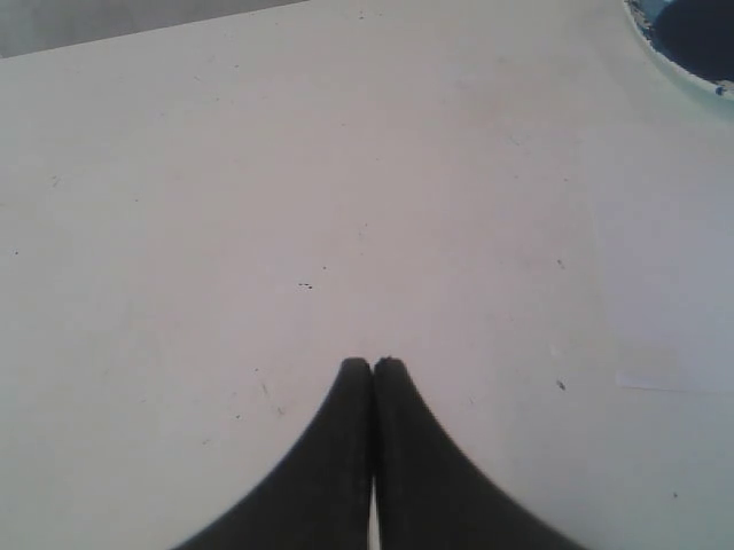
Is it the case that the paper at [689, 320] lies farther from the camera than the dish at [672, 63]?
No.
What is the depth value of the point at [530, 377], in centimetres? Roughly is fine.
26 centimetres.
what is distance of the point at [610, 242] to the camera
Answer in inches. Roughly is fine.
12 inches.
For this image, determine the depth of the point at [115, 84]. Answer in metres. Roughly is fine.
0.59 metres.
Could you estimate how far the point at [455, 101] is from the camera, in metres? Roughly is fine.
0.45 metres.
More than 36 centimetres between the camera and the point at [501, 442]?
No.
